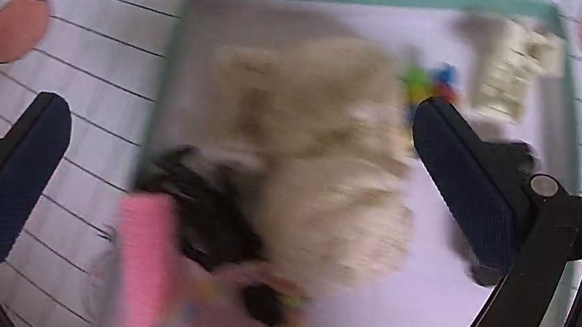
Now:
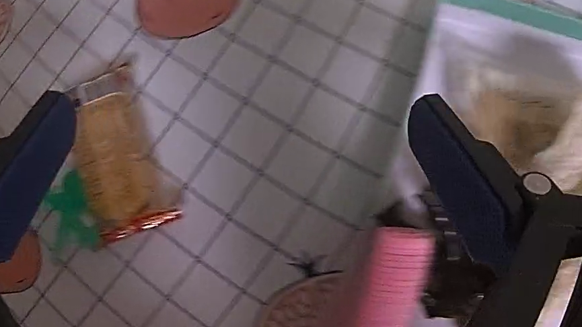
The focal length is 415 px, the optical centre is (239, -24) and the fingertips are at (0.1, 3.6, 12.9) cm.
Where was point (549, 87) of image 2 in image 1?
[302, 55]
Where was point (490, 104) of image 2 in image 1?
[236, 79]
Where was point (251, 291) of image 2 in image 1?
[74, 261]
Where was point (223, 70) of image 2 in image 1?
[39, 81]
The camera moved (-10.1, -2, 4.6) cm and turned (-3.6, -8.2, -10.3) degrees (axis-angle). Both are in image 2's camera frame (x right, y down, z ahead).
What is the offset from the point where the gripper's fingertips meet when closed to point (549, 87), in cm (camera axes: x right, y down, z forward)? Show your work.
Same point in image 1: (302, 55)
Lens distortion: too large to triangulate
Depth by eye ≈ 16.3 cm
Right of the camera ≈ 15.9 cm
Down from the camera ≈ 5.6 cm
Offset = (right, down, depth) − fingertips = (15.9, 5.6, 16.3) − (0.1, 3.6, 12.9) = (15.8, 2.0, 3.4) cm
Between the fingers? no
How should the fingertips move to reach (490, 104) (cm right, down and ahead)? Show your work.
Same point in image 1: (236, 79)
Lens distortion: too large to triangulate
Depth by eye ≈ 16.8 cm
Right of the camera ≈ 12.2 cm
Down from the camera ≈ 6.2 cm
Offset = (right, down, depth) − fingertips = (12.2, 6.2, 16.8) − (0.1, 3.6, 12.9) = (12.1, 2.6, 3.9) cm
Between the fingers? no
